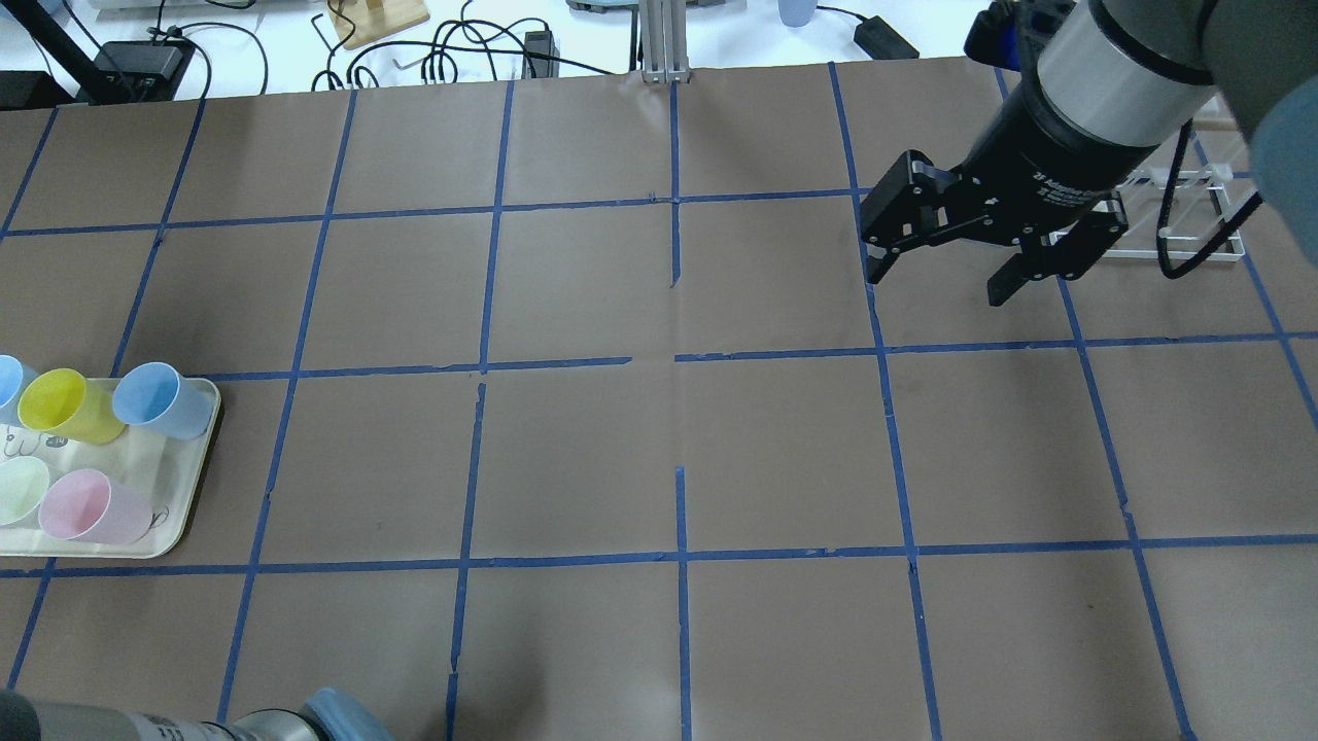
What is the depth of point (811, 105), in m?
1.03
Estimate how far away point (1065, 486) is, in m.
0.80
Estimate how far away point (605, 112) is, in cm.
105.0
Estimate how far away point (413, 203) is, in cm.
100.2
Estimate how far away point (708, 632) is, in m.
0.75
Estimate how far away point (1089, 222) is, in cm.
43.4
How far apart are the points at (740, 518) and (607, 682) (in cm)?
22.1
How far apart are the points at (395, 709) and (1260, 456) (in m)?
0.97
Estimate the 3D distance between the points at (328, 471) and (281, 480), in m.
0.06
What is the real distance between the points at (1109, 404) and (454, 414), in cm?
76.8
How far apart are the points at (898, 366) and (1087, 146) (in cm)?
51.3
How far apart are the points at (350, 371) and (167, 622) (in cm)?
33.3
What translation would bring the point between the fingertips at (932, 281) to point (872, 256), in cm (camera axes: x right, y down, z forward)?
-5.1, -1.3, -2.9
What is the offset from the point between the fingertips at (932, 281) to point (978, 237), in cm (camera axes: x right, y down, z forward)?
0.5, -2.0, -6.4
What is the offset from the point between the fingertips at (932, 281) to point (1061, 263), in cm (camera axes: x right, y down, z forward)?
6.7, -0.6, -4.4
